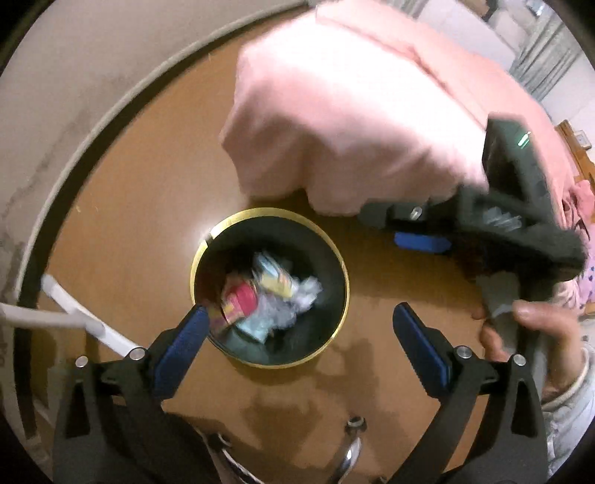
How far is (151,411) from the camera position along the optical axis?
3.9 centimetres

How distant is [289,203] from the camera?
0.937ft

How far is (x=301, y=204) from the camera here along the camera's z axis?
28.9 centimetres

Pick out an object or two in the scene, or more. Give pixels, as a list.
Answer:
- gold-rimmed bin (337, 261)
